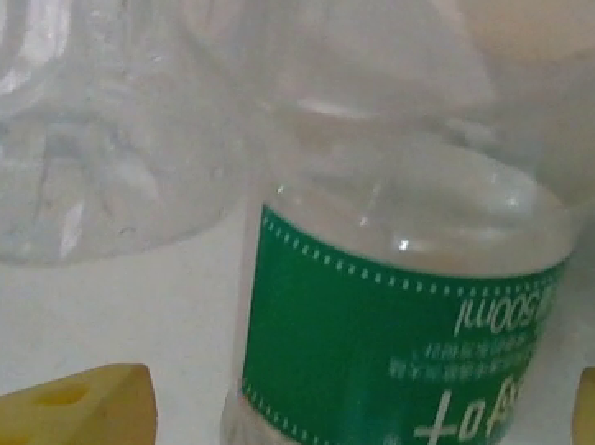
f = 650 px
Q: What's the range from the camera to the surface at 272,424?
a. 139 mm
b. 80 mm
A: b
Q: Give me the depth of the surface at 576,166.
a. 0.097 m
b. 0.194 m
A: a
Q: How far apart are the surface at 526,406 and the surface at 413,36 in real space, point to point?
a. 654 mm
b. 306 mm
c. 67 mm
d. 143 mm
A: c
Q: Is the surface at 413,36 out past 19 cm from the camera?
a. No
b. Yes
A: a
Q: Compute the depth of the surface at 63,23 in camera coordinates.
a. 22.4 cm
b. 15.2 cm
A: b
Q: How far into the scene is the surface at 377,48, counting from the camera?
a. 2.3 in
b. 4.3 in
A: b
